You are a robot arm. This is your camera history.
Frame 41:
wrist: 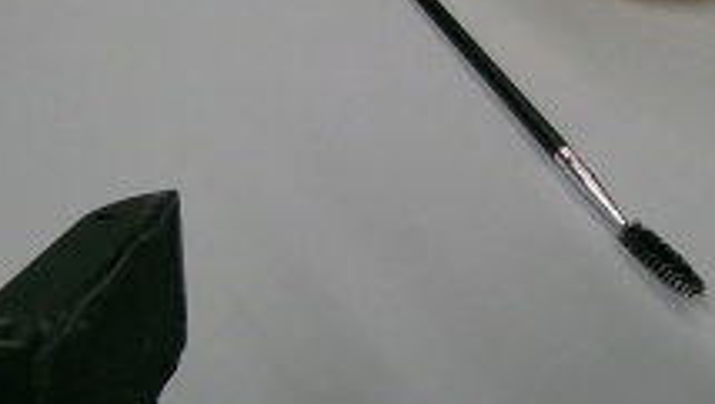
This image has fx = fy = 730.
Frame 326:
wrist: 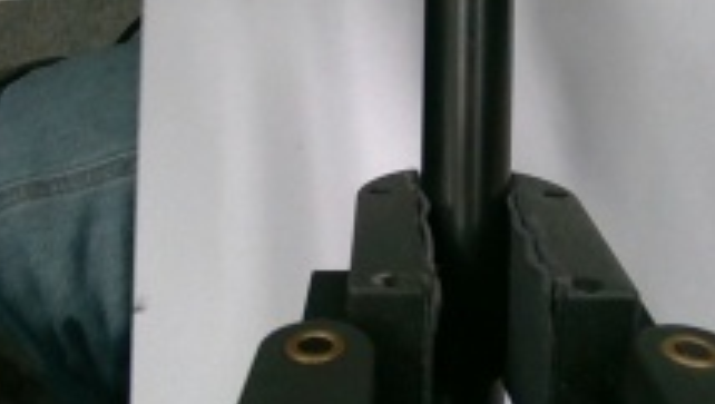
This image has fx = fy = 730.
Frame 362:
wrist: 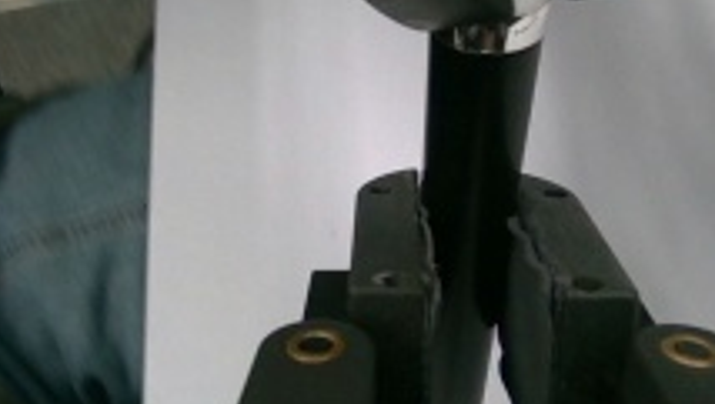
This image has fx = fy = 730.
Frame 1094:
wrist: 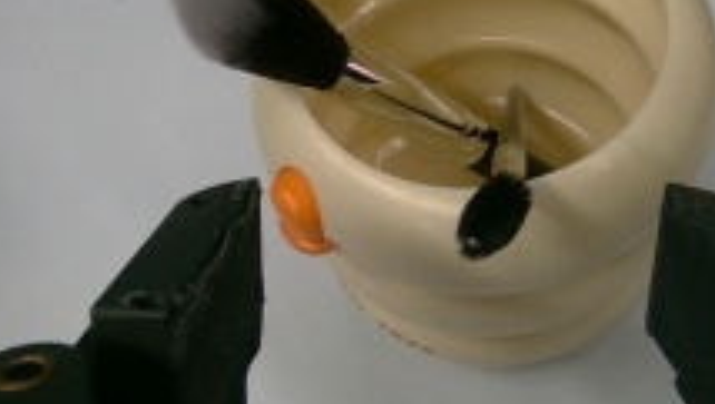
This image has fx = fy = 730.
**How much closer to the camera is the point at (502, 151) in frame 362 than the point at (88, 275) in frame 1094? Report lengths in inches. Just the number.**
6.9

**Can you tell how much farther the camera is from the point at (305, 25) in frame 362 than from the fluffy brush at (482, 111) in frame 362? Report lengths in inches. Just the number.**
4.7

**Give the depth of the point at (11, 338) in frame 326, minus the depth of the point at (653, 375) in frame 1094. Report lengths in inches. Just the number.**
2.6

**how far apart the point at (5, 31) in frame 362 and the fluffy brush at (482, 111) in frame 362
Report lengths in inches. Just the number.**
46.0

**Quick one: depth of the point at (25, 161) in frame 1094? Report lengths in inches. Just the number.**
11.3

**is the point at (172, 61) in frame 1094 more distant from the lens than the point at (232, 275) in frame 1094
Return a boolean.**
True

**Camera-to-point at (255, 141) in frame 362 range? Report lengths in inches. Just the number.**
7.3

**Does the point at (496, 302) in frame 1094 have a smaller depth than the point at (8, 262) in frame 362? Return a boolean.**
True

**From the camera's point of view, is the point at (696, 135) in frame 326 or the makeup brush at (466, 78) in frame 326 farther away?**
point at (696, 135) in frame 326

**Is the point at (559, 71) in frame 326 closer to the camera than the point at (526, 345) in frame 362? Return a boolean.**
False

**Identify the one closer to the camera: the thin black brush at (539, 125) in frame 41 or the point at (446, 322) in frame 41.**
point at (446, 322) in frame 41

